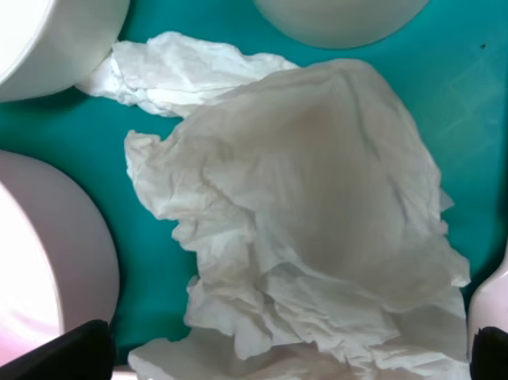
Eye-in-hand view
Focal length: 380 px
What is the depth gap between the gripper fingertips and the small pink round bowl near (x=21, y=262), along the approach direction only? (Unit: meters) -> 0.077 meters
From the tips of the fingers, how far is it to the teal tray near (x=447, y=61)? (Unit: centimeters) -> 10.5 centimeters
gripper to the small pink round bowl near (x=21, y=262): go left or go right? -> Left
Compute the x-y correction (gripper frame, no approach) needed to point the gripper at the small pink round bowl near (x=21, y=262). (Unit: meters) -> 0.129 meters left / 0.028 meters down
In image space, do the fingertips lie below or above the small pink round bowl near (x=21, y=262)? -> Below
